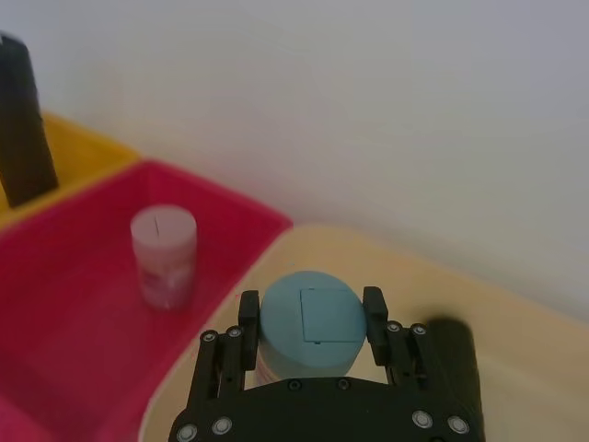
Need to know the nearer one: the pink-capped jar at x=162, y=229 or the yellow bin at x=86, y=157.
pink-capped jar

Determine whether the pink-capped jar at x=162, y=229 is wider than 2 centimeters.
Yes

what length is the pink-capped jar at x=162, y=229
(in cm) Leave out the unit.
8.9

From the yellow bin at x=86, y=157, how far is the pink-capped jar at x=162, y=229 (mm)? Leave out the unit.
197

